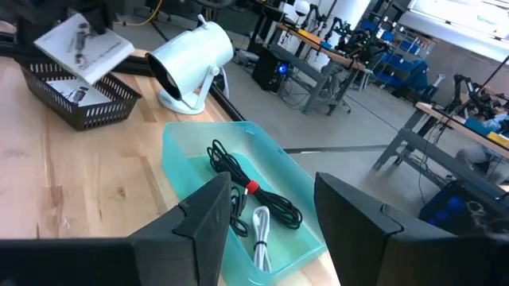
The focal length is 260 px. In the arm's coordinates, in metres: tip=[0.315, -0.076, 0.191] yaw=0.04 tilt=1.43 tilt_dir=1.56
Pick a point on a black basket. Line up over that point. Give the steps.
Black basket: pixel (85, 117)
Spot straight below the gripper: below the image
Gap right in the image ≈ -0.212 m
Gap up in the image ≈ 0.256 m
Image right, in the arm's axes = (cos(yaw), sin(yaw)) = (cos(0.04), sin(0.04)) = (0.999, 0.040)
Image up, in the arm's axes = (-sin(yaw), cos(yaw)) = (-0.040, 0.999)
Move = gap right × image right + gap up × image up = -0.212 × (0.999, 0.040) + 0.256 × (-0.040, 0.999) = (-0.222, 0.247) m
New position = tip + move = (0.315, -0.076) + (-0.222, 0.247) = (0.093, 0.171) m
Length of the move = √((-0.222)² + 0.247²) = 0.332 m
Lined up already (within 0.02 m)? 0.332 ≥ 0.02, so no
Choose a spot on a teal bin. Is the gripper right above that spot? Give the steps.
Teal bin: pixel (296, 246)
Spot straight below the gripper: below the image
Gap right in the image ≈ 0.129 m
Gap up in the image ≈ 0.161 m
Image right, in the arm's axes = (cos(yaw), sin(yaw)) = (cos(0.04), sin(0.04)) = (0.999, 0.040)
Image up, in the arm's axes = (-sin(yaw), cos(yaw)) = (-0.040, 0.999)
Move = gap right × image right + gap up × image up = 0.129 × (0.999, 0.040) + 0.161 × (-0.040, 0.999) = (0.122, 0.166) m
New position = tip + move = (0.315, -0.076) + (0.122, 0.166) = (0.437, 0.090) m
Length of the move = √(0.122² + 0.166²) = 0.206 m
Lined up (within 0.02 m)? 0.206 ≥ 0.02, so no
